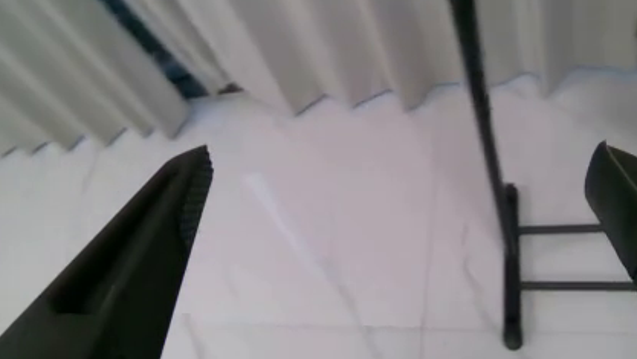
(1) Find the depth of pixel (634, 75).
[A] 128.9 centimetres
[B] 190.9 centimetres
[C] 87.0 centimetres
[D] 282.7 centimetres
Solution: [A] 128.9 centimetres
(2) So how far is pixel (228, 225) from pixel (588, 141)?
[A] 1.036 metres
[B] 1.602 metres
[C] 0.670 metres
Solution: [A] 1.036 metres
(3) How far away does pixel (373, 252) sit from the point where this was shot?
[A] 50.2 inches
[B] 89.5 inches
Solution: [A] 50.2 inches
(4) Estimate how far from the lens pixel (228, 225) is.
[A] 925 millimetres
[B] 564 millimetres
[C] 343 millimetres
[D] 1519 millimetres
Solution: [D] 1519 millimetres
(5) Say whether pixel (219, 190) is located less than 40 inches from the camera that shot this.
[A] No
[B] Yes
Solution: [A] No
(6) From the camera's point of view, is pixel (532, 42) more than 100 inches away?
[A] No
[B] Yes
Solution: [A] No
